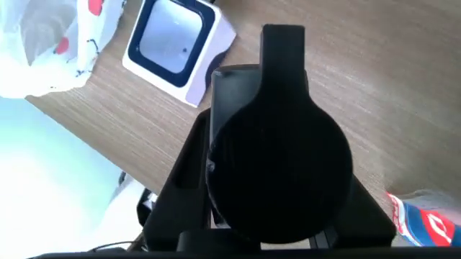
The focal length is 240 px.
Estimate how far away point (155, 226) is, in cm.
7.1
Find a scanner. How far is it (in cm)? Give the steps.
Position in the image: (177, 39)
Edge pixels: (137, 20), (218, 64)
Apparent size = sqrt((218 - 137)**2 + (64 - 20)**2) = 92 px
Actual size ~ 10.2 cm
Distance from the camera = focal length * actual size / apparent size = 240 * 10.2 / 92 = 26.6 cm
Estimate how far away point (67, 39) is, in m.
0.343
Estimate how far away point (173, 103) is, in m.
0.319
